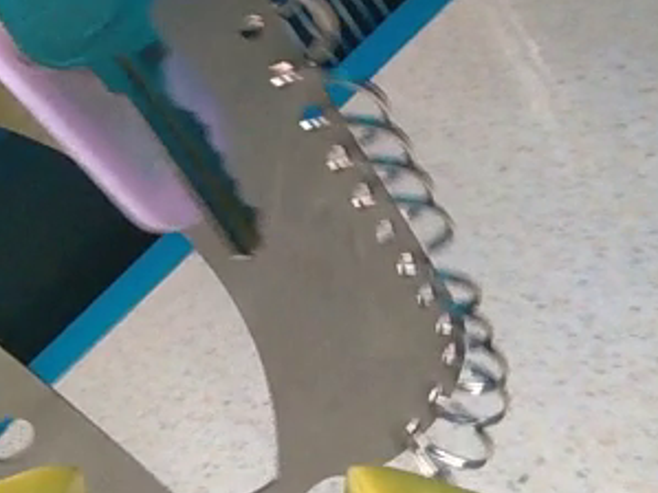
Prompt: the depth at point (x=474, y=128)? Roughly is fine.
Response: It's roughly 0.65 m from the lens.

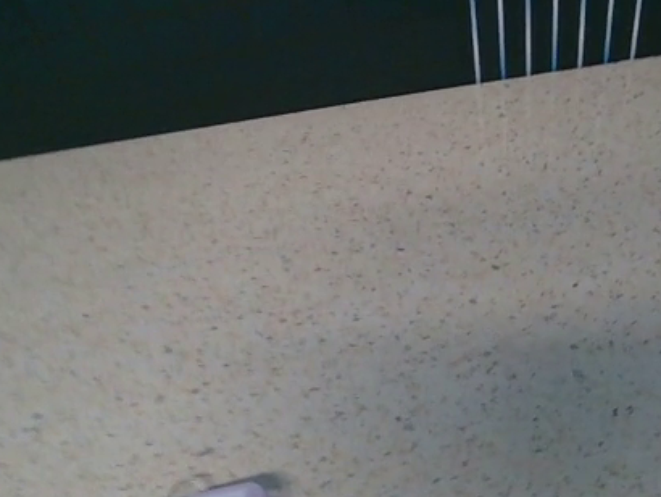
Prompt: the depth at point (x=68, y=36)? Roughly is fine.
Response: It's roughly 0.47 m from the lens.

